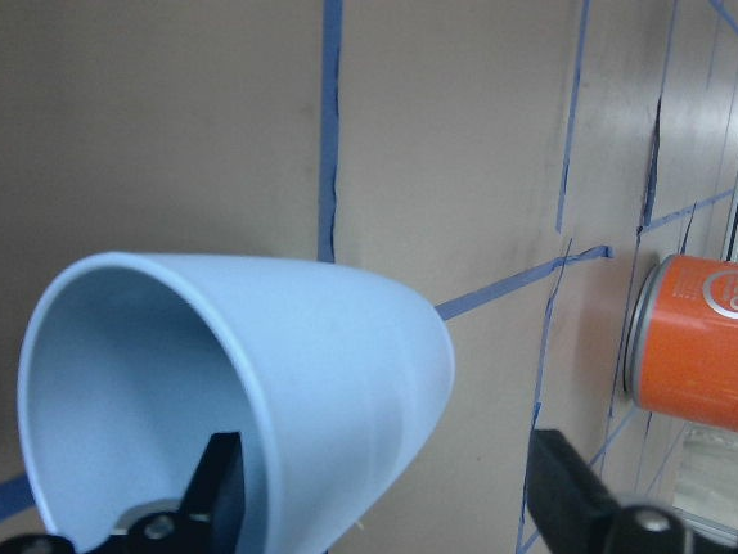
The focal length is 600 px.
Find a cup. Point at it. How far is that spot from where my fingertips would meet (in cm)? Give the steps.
Where the fingertips would meet: pixel (386, 452), depth ≈ 15.9 cm
Cup: pixel (154, 354), depth ≈ 15.9 cm
Forward = object depth - fingertip depth = 15.9 - 15.9 = 0.0 cm
Right of the fingertips ≈ -6.1 cm
Down from the fingertips ≈ -2.6 cm
Total distance = √(forward² + right² + down²) = √(0.0² + (-6.1)² + (-2.6)²) = 6.6 cm
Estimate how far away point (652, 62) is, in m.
0.505
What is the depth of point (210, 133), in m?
0.167
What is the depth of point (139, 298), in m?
0.145
